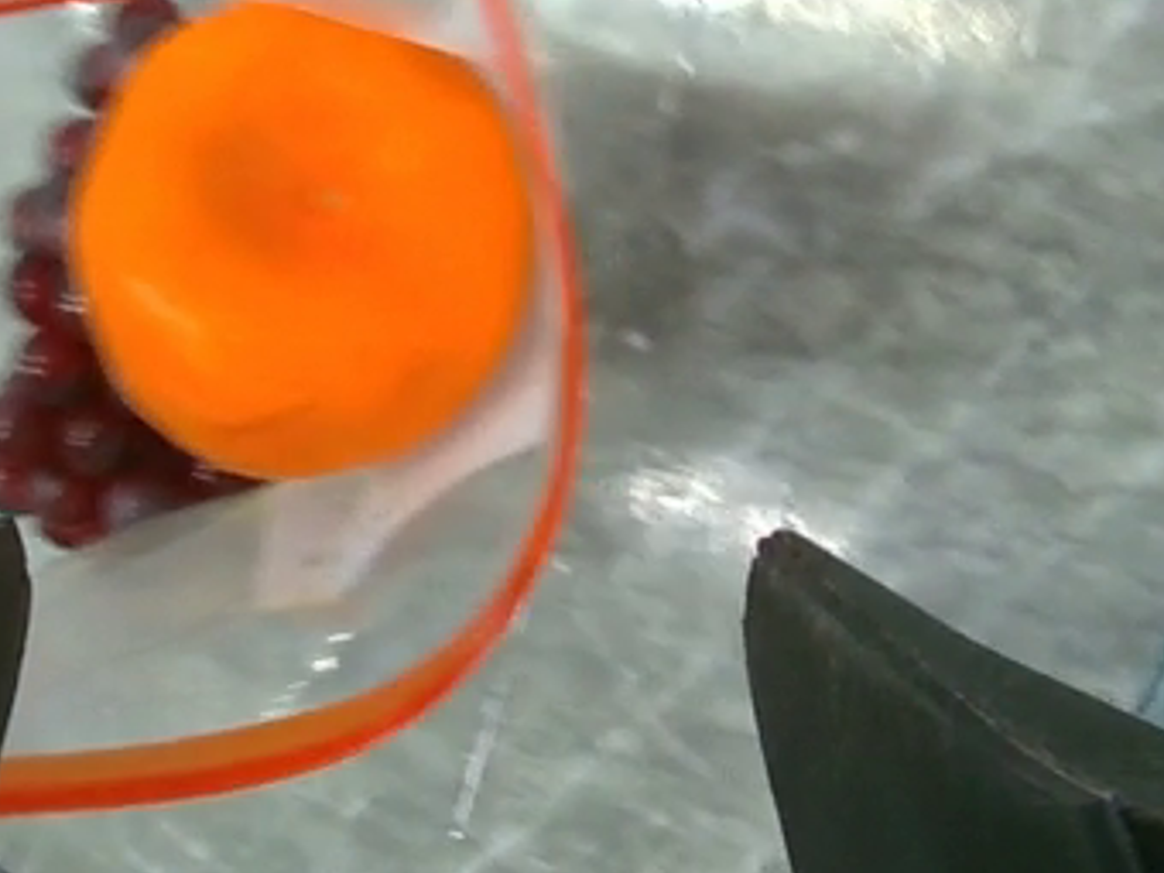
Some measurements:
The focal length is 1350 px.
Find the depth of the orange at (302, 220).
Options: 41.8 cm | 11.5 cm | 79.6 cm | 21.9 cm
21.9 cm
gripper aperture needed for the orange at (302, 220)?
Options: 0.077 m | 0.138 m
0.077 m
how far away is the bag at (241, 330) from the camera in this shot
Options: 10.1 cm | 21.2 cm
21.2 cm
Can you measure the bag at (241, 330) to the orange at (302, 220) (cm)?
2.1 cm
